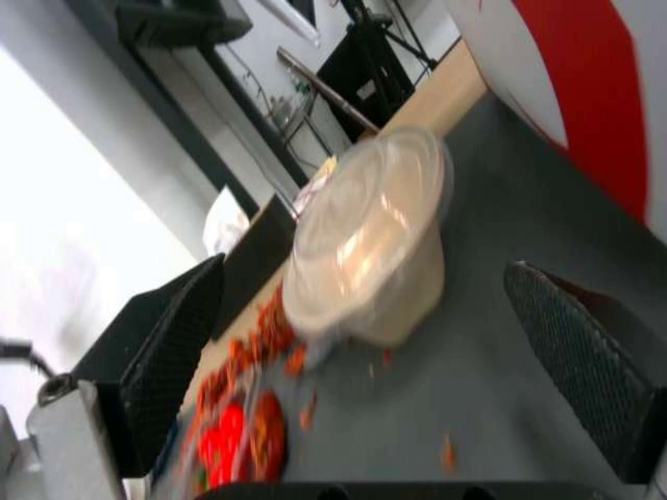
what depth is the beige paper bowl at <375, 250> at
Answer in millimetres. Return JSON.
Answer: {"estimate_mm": 209}
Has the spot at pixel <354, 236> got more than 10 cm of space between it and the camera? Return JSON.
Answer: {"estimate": true}
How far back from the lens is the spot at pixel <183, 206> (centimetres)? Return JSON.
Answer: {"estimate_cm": 79.3}
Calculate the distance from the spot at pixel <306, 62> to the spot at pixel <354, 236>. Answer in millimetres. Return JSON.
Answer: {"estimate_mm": 2603}
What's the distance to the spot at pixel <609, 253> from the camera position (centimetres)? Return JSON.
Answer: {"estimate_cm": 16.7}
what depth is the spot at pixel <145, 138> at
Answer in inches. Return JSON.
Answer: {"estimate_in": 31.0}
